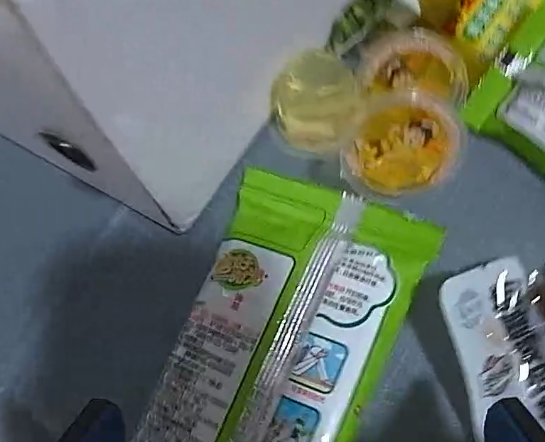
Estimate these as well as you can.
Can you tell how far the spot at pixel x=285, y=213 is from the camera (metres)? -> 0.150m
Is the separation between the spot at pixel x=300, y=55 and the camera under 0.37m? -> yes
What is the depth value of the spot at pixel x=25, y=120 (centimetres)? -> 16.2cm
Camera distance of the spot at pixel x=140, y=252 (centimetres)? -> 17.7cm
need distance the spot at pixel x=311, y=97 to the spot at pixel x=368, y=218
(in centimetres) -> 5.6cm
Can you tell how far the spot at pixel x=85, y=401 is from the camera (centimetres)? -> 15.2cm
